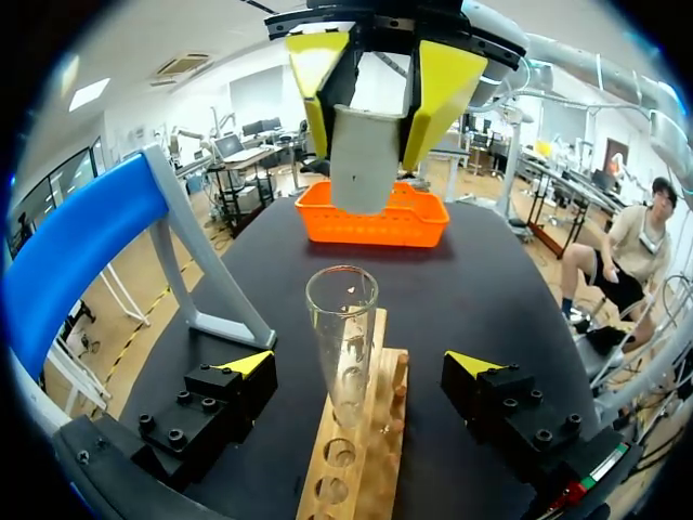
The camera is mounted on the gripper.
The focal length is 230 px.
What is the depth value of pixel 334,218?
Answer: About 0.420 m from the camera.
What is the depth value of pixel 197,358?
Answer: About 0.255 m from the camera.
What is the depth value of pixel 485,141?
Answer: About 3.401 m from the camera.
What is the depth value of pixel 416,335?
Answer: About 0.290 m from the camera.
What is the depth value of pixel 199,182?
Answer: About 3.706 m from the camera.
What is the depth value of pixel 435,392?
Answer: About 0.225 m from the camera.
